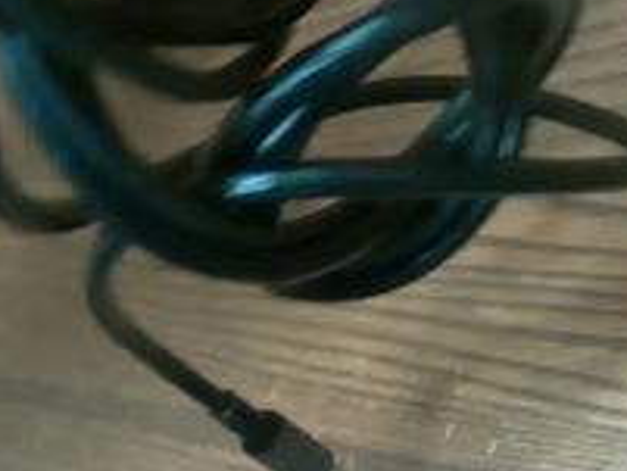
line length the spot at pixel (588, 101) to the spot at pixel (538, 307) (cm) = 5.2
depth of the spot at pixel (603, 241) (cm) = 24.1
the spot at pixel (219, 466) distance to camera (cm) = 29.6
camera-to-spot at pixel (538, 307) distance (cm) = 24.7
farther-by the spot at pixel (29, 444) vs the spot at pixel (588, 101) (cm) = 10.2
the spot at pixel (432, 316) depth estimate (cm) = 26.4
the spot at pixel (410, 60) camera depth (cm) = 28.9
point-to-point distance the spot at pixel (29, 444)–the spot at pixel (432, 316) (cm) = 16.7
